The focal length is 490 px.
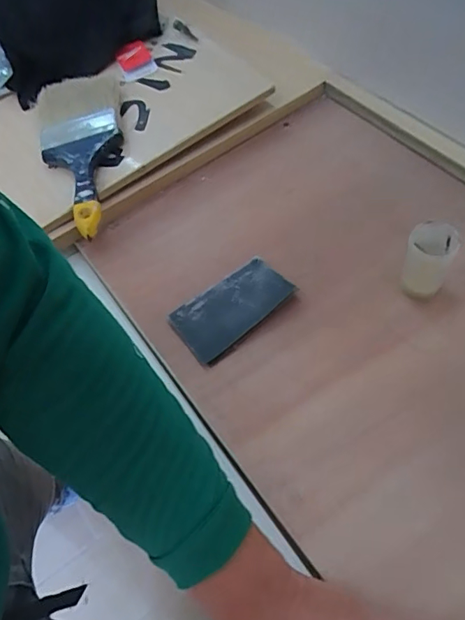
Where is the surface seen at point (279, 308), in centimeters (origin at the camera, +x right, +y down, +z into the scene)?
(4.5, -0.1, 46.4)

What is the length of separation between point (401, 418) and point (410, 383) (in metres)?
0.034

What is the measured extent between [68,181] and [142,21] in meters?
0.345

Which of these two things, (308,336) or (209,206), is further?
(209,206)

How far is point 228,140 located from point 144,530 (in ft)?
1.479

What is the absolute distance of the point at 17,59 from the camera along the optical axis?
642 millimetres

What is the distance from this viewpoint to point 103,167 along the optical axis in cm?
55.4

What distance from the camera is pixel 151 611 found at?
1024 mm

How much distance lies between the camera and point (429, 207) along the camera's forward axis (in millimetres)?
531

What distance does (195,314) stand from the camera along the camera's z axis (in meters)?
0.467

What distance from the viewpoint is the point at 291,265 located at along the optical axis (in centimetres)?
49.3

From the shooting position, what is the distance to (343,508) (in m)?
0.368

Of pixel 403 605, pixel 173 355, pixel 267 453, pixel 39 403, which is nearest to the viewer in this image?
pixel 39 403

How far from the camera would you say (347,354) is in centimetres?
43.8

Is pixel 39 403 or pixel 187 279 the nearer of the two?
pixel 39 403

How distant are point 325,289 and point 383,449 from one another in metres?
0.166

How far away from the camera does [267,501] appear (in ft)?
1.233

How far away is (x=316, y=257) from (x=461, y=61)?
323 mm

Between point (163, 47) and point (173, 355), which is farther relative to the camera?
point (163, 47)

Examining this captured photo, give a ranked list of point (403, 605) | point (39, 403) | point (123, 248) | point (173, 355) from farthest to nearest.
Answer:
point (123, 248) → point (173, 355) → point (403, 605) → point (39, 403)

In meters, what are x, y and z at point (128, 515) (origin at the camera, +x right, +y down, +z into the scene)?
(-0.064, 0.126, 0.297)

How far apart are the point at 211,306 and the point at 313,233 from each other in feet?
0.462

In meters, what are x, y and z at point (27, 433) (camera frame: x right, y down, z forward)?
(-0.124, 0.075, 0.294)
